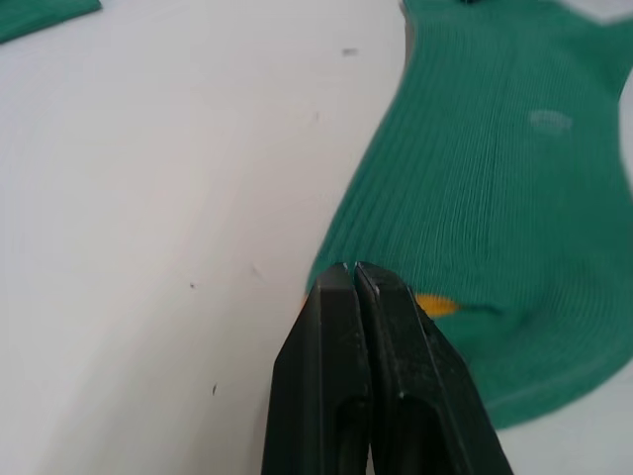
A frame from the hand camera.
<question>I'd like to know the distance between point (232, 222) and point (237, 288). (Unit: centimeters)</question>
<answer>about 2.2 cm</answer>
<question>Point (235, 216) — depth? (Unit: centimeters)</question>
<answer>about 12.0 cm</answer>
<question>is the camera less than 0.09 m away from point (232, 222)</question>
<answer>no</answer>
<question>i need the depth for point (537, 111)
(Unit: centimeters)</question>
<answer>about 14.4 cm</answer>
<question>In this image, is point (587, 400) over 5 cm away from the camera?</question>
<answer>yes</answer>
